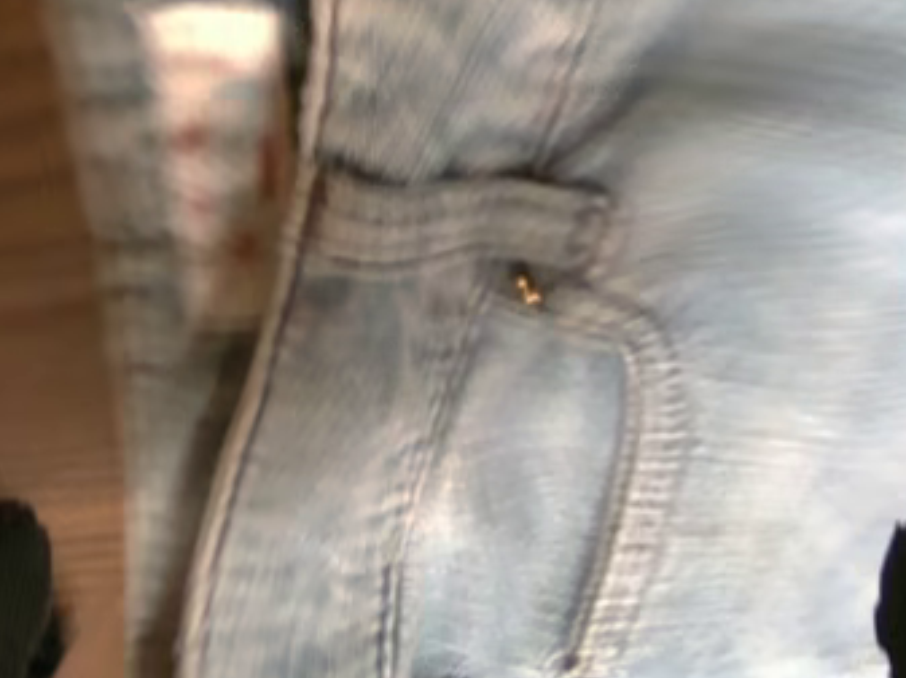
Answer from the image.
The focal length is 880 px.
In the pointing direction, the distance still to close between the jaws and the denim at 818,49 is 71 mm.
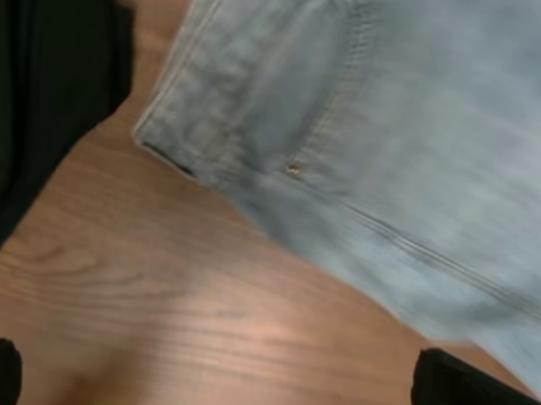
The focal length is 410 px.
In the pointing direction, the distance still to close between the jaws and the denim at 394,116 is 178 mm.
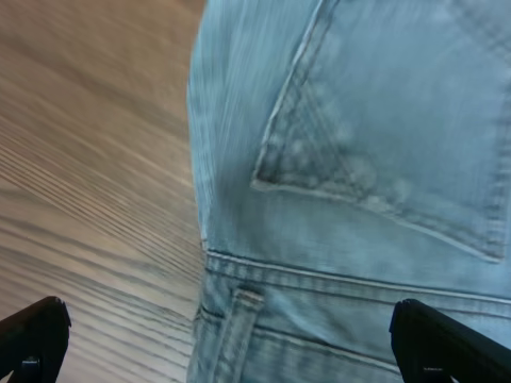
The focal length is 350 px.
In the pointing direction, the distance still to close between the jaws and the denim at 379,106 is 134 mm.
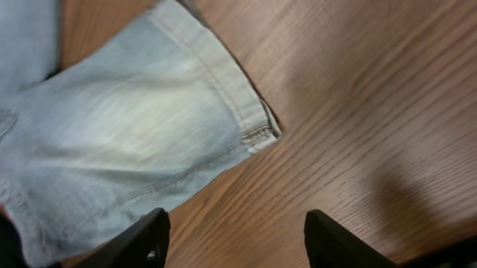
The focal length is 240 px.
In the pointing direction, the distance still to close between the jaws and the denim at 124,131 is 221 mm.
